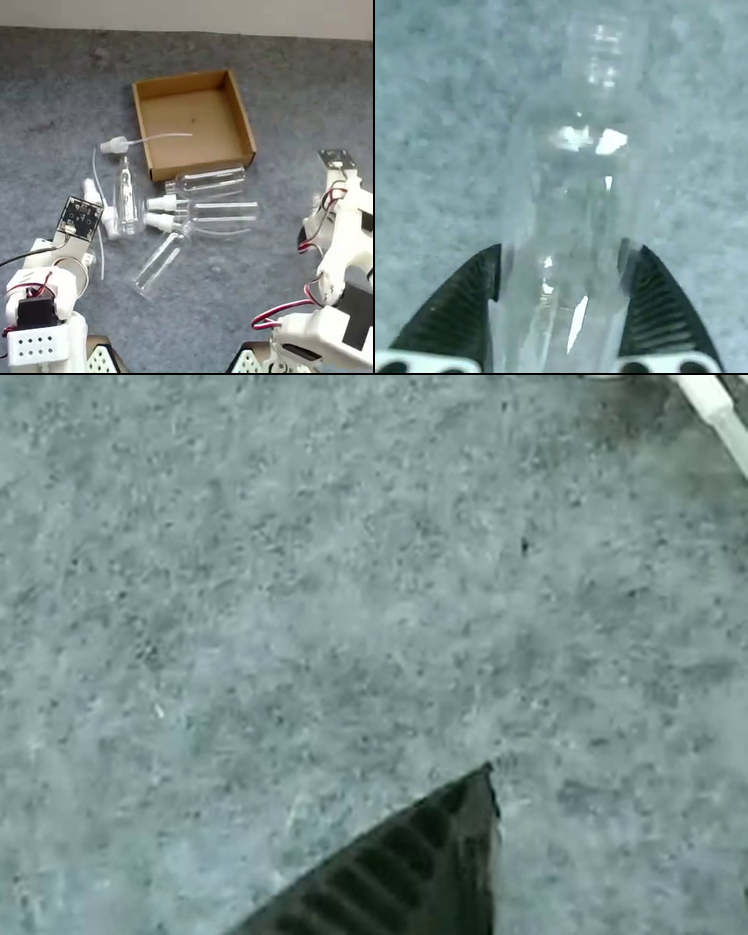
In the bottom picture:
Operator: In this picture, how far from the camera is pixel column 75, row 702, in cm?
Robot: 18.3 centimeters.
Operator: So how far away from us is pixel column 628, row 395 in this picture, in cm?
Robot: Approximately 14.7 centimeters.
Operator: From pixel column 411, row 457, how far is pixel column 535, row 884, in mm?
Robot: Best guess: 63 millimeters.
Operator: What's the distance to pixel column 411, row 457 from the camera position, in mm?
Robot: Approximately 161 millimeters.
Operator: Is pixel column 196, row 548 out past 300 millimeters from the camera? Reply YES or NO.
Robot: NO
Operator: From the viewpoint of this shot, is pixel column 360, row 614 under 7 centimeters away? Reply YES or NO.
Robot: NO
